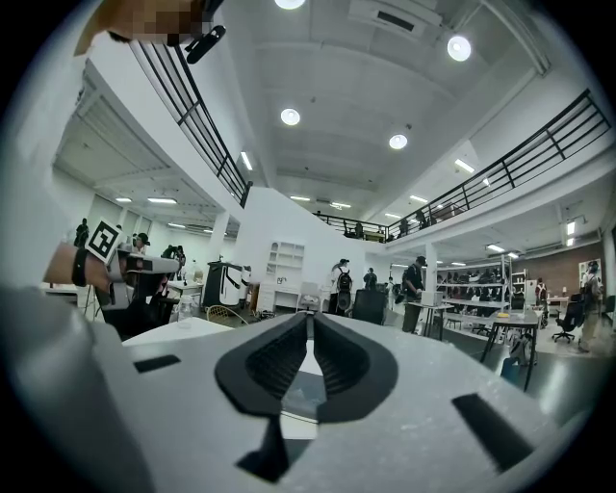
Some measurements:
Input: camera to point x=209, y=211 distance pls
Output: Approximately 388 cm.
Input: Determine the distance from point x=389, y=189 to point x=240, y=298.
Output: Approximately 721 cm.
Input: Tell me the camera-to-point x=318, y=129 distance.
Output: Approximately 437 cm.
